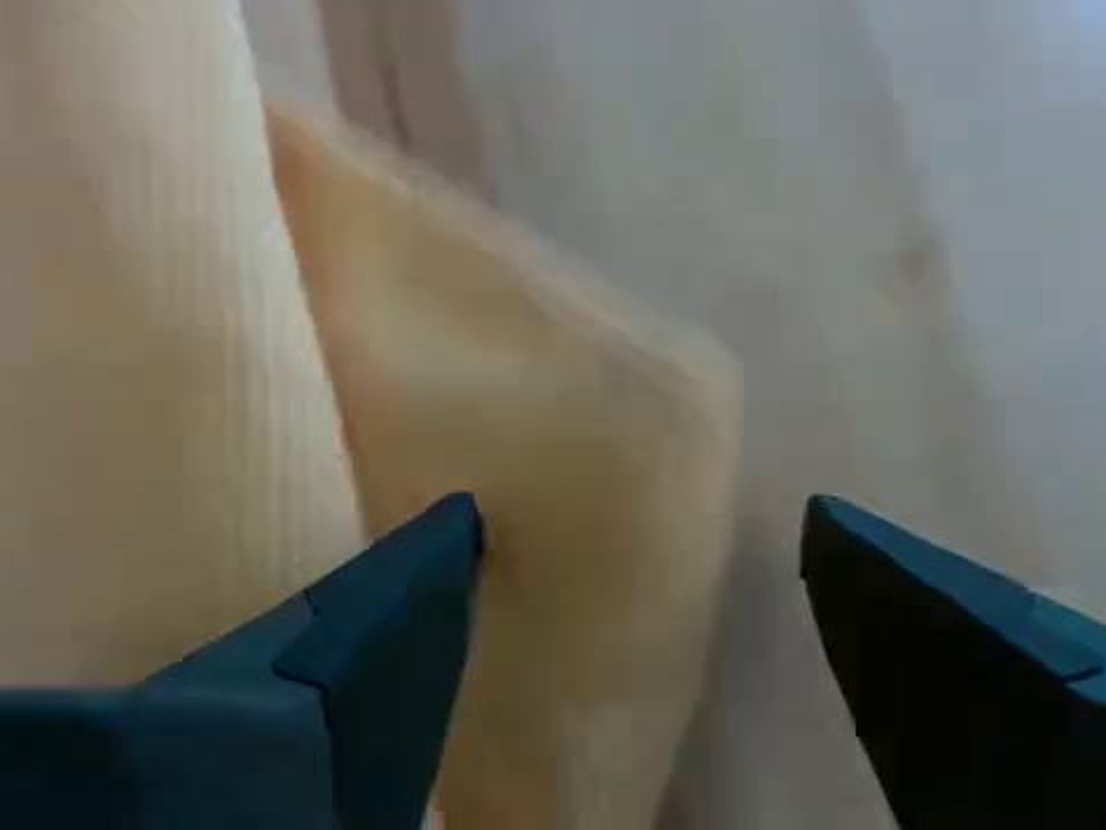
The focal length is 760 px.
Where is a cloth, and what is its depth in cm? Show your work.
Location: (538, 398)
Opposite edges: (361, 496), (737, 398)
Apparent span = sqrt((737 - 361)^2 + (496 - 398)^2) = 389 px
Real span: about 6.2 cm
Depth = focal length * real span / apparent span = 760 * 6.2 / 389 = 12.1 cm
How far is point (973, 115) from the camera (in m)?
0.127
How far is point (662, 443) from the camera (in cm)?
11.6
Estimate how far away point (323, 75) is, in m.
0.132
